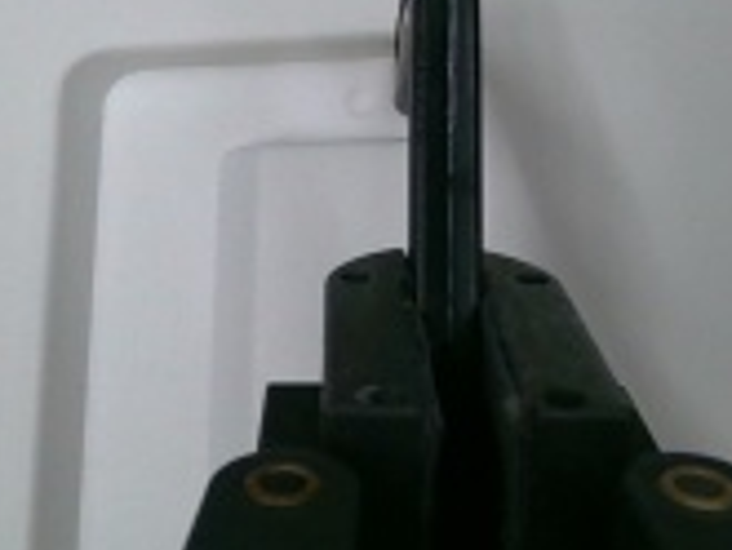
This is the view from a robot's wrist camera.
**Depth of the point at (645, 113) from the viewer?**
roughly 0.123 m

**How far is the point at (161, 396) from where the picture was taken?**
roughly 0.138 m

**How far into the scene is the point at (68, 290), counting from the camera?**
roughly 0.142 m

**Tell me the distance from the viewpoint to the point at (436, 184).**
roughly 0.092 m

